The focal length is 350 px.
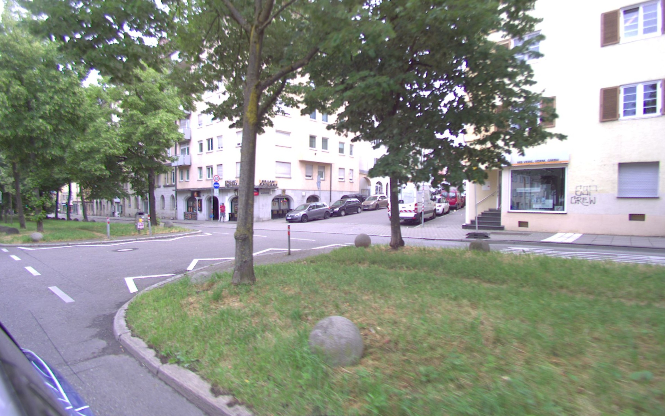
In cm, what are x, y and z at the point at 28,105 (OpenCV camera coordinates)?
(-1301, -426, 1504)

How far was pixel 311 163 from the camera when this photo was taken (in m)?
34.1

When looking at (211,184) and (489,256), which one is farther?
(211,184)

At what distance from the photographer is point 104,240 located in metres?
11.0

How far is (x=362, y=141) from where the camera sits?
44.7 m

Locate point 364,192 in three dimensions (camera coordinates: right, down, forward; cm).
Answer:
(479, -184, 4466)

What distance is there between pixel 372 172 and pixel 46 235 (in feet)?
117

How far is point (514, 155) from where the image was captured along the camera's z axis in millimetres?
6486

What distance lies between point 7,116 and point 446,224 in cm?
2129

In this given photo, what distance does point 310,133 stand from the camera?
108 feet

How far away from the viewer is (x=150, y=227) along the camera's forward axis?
15120 millimetres

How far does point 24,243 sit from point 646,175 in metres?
21.6

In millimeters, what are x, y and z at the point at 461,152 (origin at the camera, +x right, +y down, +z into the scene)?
(2198, -862, 5677)

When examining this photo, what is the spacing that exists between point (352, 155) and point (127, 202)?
37.7 metres

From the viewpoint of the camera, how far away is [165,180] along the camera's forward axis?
1716 inches

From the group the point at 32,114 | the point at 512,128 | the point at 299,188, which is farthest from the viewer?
the point at 299,188

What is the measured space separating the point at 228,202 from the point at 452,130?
96.9 feet

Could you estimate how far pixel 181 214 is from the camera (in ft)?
132

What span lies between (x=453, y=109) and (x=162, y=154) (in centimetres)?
1693

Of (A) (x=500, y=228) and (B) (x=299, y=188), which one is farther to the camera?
(B) (x=299, y=188)

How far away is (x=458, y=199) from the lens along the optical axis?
31134mm

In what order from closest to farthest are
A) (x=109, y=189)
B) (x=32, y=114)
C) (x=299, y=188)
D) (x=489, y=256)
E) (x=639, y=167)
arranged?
(x=489, y=256) < (x=639, y=167) < (x=32, y=114) < (x=109, y=189) < (x=299, y=188)

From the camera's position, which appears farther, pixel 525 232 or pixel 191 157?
pixel 191 157
